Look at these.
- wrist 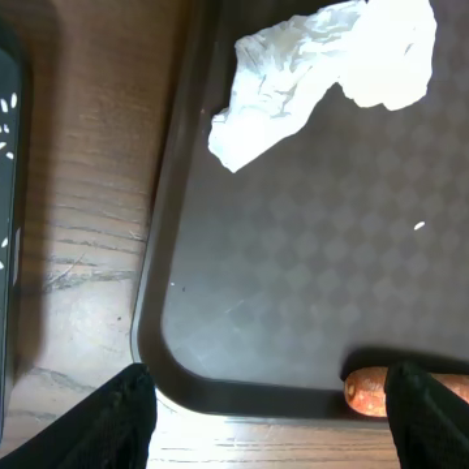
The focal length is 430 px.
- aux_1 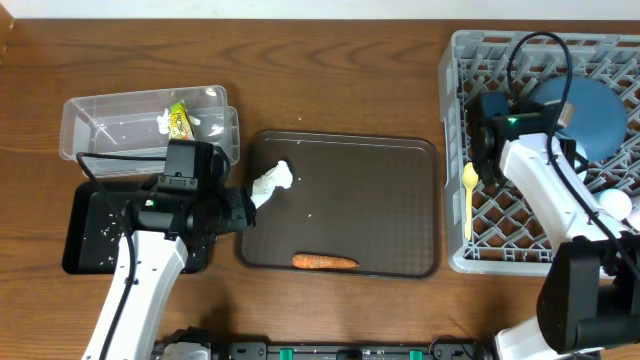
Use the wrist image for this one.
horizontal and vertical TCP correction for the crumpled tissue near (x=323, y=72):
Right 1 inch, then up 2 inches.
